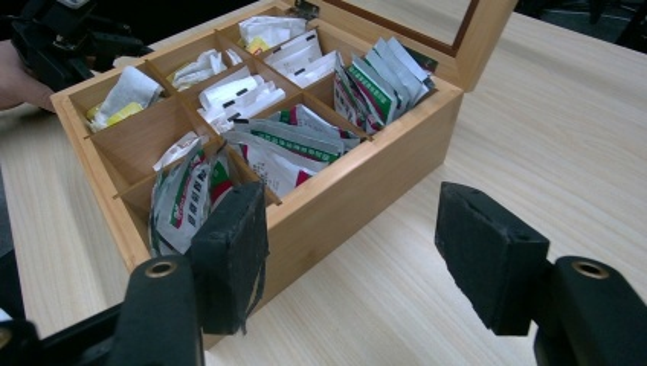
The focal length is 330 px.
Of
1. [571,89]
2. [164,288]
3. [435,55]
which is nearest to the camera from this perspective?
[164,288]

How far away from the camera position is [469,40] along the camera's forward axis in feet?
0.72

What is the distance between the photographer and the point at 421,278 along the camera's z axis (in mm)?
224

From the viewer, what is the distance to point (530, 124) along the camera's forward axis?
306mm

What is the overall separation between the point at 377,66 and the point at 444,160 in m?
0.10

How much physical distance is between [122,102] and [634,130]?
0.44m

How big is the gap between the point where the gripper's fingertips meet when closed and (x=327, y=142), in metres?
0.10

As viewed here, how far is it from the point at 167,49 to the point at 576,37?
1.498 ft

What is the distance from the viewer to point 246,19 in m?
0.33

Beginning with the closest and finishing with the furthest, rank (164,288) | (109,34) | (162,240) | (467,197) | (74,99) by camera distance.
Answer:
(164,288)
(467,197)
(162,240)
(74,99)
(109,34)

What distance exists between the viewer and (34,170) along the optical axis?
32.3 cm

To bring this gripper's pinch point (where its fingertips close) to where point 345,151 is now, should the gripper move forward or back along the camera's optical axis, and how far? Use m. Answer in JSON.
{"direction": "forward", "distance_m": 0.089}

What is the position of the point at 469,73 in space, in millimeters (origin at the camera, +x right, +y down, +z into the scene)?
(100, -74, 225)

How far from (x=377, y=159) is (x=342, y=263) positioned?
8.0cm

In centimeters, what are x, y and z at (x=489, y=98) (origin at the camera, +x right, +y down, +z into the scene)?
(16.8, -8.6, 33.4)

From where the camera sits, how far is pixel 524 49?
15.11 inches

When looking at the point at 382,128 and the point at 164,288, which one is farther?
the point at 382,128

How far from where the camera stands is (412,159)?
0.782 feet

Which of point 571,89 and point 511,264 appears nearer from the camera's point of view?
point 511,264

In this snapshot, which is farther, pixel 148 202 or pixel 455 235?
pixel 148 202

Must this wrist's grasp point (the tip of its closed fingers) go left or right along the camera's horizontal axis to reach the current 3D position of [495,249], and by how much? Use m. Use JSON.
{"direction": "right", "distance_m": 0.029}

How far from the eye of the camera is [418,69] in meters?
0.22

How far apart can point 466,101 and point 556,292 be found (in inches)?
12.02

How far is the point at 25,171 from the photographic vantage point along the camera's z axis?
1.061ft

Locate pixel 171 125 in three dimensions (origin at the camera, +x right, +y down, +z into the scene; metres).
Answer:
(-0.122, -0.046, 0.266)

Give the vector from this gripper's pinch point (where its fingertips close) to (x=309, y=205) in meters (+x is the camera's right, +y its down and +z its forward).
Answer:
(-0.017, 0.006, 0.071)

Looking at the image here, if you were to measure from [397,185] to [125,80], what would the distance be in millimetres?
235
